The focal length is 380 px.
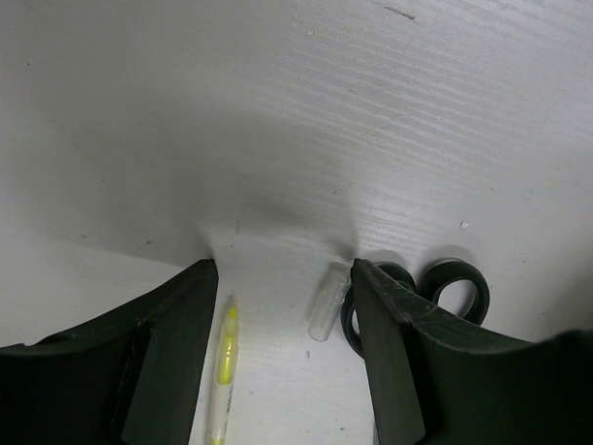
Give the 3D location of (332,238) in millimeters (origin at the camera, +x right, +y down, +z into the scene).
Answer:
(14, 6, 146)

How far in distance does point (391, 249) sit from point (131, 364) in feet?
0.349

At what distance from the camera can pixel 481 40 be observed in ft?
0.365

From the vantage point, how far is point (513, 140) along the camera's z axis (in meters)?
0.129

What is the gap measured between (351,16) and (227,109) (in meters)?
0.045

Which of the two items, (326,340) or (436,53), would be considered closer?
(436,53)

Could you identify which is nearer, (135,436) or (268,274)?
(135,436)

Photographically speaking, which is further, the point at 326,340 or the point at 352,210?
the point at 326,340

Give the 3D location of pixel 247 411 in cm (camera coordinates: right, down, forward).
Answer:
(-2.7, 10.3, 20.5)

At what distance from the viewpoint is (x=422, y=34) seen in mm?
110

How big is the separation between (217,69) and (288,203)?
5.0 centimetres

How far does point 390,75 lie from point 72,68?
3.67 inches

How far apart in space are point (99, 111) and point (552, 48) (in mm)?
140

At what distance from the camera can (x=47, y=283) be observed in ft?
0.488

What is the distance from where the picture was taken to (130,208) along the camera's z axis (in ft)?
0.439

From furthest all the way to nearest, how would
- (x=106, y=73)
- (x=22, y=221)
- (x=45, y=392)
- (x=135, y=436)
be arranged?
(x=22, y=221)
(x=106, y=73)
(x=135, y=436)
(x=45, y=392)

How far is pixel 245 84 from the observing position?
114 mm

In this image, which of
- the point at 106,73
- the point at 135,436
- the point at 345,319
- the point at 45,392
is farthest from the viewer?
the point at 345,319

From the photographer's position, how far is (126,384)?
0.072m

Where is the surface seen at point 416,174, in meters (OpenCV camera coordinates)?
(0.042, -0.017, 0.134)

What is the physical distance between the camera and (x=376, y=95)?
0.118 m

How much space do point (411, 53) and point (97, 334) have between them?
0.361 ft

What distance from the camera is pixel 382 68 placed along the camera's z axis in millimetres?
114
